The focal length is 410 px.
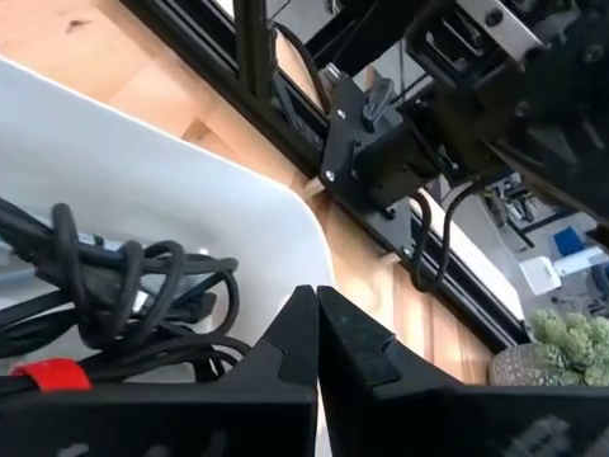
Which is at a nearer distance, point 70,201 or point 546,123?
point 70,201

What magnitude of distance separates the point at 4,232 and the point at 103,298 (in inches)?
1.26

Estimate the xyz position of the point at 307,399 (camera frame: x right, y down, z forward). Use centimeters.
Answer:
(0.0, 1.5, 3.5)

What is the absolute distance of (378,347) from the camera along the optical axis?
72mm

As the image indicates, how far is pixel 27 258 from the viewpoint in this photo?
0.11 m

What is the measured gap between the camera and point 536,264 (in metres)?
3.85

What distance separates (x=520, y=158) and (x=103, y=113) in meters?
0.17

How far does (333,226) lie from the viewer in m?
0.35

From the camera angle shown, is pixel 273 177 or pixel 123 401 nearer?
pixel 123 401

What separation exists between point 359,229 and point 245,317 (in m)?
0.22

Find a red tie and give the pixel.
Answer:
[53, 373]

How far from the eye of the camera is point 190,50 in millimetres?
297

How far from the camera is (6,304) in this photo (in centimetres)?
14.1

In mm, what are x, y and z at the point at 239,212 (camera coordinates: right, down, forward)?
(-28, -7, 174)

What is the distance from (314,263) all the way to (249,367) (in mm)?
111

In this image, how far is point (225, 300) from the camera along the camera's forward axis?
0.19m

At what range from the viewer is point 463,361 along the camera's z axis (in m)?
0.42

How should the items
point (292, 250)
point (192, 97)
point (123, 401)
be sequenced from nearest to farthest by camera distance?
point (123, 401) < point (292, 250) < point (192, 97)
